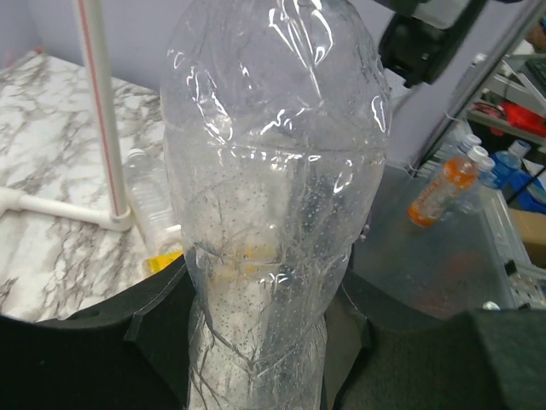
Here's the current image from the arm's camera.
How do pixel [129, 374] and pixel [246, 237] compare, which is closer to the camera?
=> pixel [129, 374]
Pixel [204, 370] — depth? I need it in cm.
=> 11.1
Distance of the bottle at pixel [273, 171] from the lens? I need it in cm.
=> 9.2
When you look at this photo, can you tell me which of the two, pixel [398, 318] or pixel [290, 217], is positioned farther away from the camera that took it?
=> pixel [290, 217]
